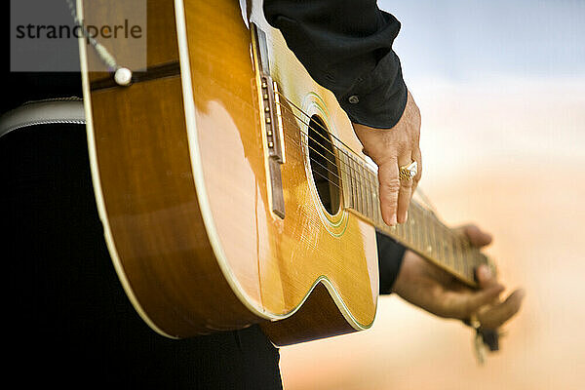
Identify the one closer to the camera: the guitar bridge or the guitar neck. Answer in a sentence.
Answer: Between the guitar neck and the guitar bridge, the nearer to the camera turns out to be the guitar bridge.
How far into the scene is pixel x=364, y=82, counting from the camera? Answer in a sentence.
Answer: Measured from the camera, pixel x=364, y=82 is 83 centimeters away.
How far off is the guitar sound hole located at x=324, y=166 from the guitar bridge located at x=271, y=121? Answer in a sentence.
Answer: The segment joining the guitar bridge located at x=271, y=121 and the guitar sound hole located at x=324, y=166 has a length of 15 centimeters.
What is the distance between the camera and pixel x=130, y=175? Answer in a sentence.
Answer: The range from the camera to pixel x=130, y=175 is 74 centimeters.
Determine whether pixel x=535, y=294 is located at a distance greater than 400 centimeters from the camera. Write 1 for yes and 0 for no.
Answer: 0
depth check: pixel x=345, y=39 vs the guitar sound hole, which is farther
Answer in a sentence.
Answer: In this photo, of pixel x=345, y=39 and the guitar sound hole, the more distant one is the guitar sound hole.
